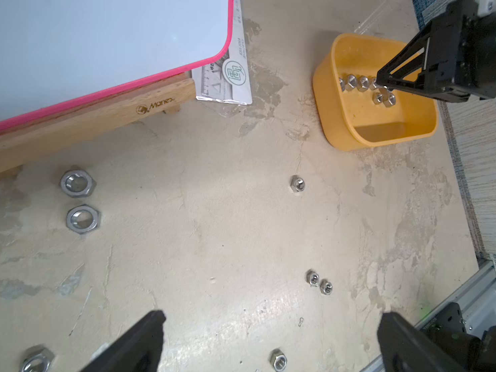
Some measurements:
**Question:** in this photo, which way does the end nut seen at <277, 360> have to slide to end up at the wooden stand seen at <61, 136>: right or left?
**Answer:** left

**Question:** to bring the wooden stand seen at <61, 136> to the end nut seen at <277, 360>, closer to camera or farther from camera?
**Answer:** farther

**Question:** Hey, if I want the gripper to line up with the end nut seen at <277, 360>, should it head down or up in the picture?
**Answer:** down

